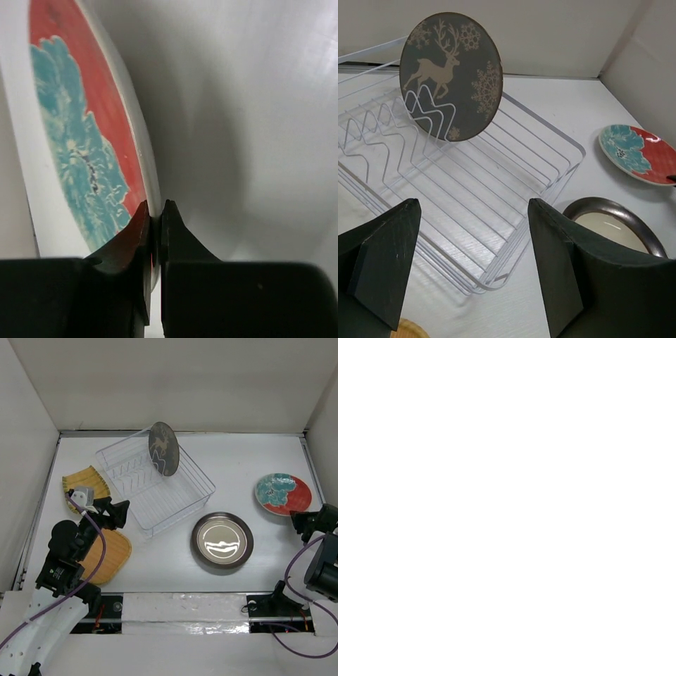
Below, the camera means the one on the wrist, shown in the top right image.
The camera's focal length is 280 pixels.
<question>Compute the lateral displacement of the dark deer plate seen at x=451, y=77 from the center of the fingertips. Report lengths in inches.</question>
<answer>left by 1.9 inches</answer>
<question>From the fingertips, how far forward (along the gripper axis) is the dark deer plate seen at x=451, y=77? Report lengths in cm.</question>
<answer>34.1 centimeters</answer>
